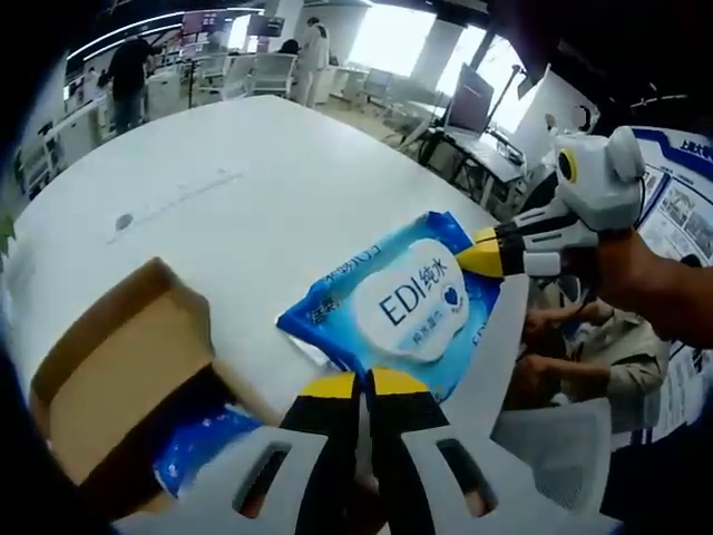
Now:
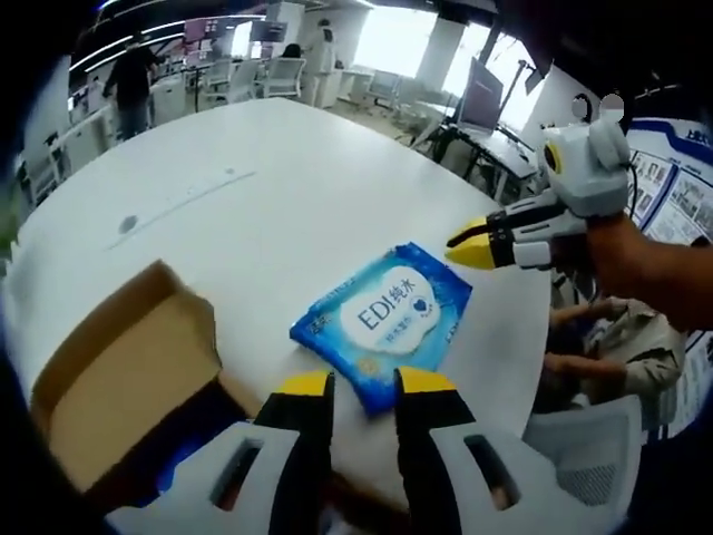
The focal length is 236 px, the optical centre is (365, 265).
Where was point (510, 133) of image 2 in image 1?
[500, 136]
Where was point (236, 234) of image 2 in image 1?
[228, 233]
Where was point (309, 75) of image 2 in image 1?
[303, 70]
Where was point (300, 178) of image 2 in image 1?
[289, 179]
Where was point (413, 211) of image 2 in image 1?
[396, 213]
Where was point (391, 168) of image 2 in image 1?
[377, 171]
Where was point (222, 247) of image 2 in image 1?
[215, 245]
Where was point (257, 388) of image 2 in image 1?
[249, 373]
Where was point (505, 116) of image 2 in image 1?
[495, 119]
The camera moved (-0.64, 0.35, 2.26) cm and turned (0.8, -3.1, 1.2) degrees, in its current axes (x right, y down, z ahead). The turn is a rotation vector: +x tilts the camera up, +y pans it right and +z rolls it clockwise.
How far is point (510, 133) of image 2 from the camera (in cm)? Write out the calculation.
Match in image 1: (500, 136)
Lens distortion: too large to triangulate
Estimated depth ≈ 116.0 cm
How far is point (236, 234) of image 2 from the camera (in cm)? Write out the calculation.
Match in image 1: (228, 233)
Lens distortion: too large to triangulate
Estimated depth ≈ 26.9 cm
